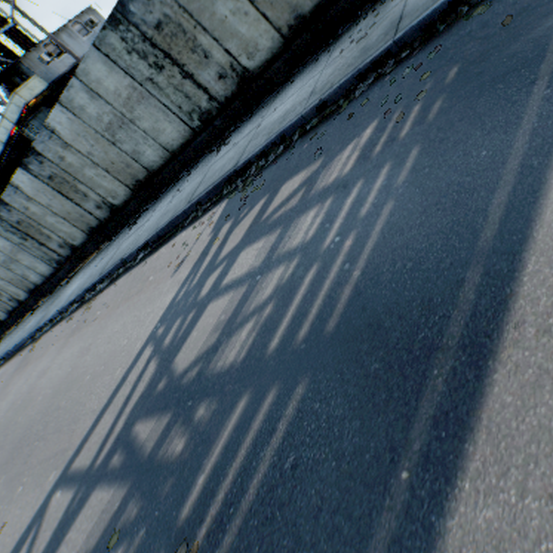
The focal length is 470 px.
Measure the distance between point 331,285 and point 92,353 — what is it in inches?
258

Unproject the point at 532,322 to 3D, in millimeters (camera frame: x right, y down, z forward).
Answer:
(1193, 212, 2081)

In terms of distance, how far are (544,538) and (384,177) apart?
124 inches

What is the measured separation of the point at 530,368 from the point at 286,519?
153cm

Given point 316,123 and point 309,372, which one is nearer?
point 309,372

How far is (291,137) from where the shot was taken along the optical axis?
7556 millimetres

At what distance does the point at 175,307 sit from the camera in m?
6.76

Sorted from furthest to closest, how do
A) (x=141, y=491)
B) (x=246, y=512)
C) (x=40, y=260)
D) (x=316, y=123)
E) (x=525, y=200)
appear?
(x=40, y=260) → (x=316, y=123) → (x=141, y=491) → (x=246, y=512) → (x=525, y=200)

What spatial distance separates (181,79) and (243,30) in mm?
2143

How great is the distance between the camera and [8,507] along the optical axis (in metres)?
7.07

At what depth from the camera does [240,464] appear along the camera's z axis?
329 centimetres

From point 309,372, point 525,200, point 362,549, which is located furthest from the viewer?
point 309,372

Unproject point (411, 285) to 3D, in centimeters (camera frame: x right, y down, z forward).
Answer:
(87, 5, 295)

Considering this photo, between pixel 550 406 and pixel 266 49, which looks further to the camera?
pixel 266 49

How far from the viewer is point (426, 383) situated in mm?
2392

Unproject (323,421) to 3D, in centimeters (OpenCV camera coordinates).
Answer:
(30, 86, 286)

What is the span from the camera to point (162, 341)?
628 centimetres

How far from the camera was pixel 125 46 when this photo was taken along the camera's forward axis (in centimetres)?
1083

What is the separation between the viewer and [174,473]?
3950 mm

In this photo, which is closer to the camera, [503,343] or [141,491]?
[503,343]

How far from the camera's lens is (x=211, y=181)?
948cm

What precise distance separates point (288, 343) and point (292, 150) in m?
4.13

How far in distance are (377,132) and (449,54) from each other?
1.10m
